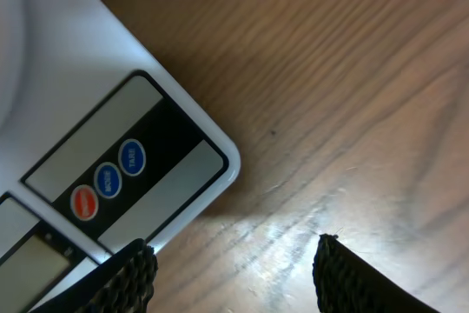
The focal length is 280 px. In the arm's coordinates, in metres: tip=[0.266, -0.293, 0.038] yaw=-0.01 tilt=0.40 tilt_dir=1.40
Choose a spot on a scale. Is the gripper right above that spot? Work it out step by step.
Scale: at (106, 161)
Spot straight below the gripper: (228, 218)
Offset right in the image: about -0.051 m
Offset up in the image: about 0.030 m
Image right, in the arm's axes = (cos(yaw), sin(yaw)) = (cos(-0.01), sin(-0.01)) = (1.000, -0.010)
Image up, in the arm's axes = (-sin(yaw), cos(yaw)) = (0.010, 1.000)
Move = offset right * image right + offset up * image up = -0.051 * (1.000, -0.010) + 0.030 * (0.010, 1.000) = (-0.051, 0.031) m
New position = tip + move = (0.266, -0.293) + (-0.051, 0.031) = (0.215, -0.262) m
Length of the move = sqrt((-0.051)^2 + 0.031^2) = 0.060 m
Lined up (within 0.02 m)? 0.060 >= 0.02, so no
